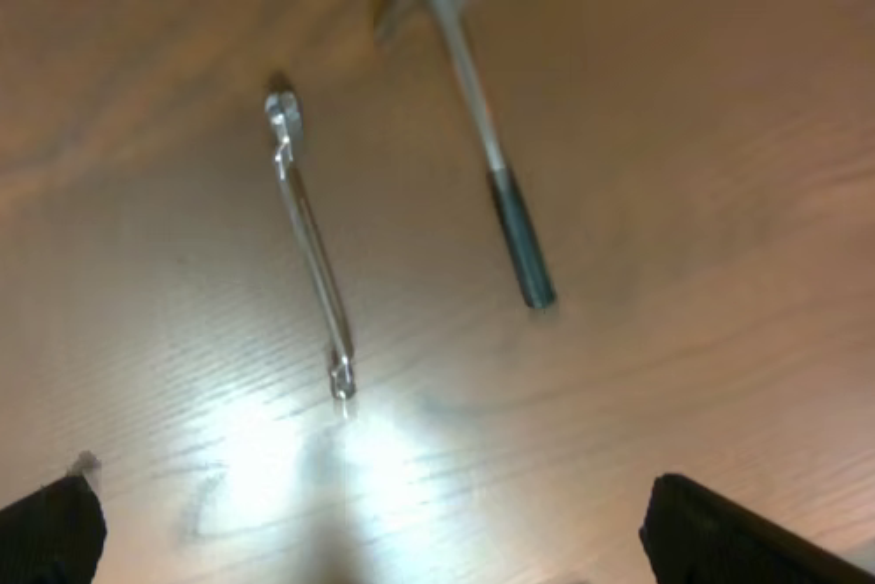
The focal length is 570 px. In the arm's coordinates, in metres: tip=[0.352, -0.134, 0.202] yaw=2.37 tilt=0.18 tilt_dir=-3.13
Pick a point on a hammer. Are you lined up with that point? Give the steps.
Hammer: pixel (532, 270)
Spot straight below the gripper: (317, 257)
Offset right in the image ≈ 0.117 m
Offset up in the image ≈ -0.009 m
Image right, in the arm's axes = (cos(yaw), sin(yaw)) = (cos(2.37), sin(2.37)) = (-0.717, 0.697)
Image up, in the arm's axes = (-sin(yaw), cos(yaw)) = (-0.697, -0.717)
Move = offset right × image right + offset up × image up = 0.117 × (-0.717, 0.697) + (-0.009) × (-0.697, -0.717) = (-0.078, 0.088) m
Goal = tip + move = (0.352, -0.134) + (-0.078, 0.088) = (0.274, -0.046) m
Length of the move = √((-0.078)² + 0.088²) = 0.118 m
Lined up (within 0.02 m)? 0.118 ≥ 0.02, so no
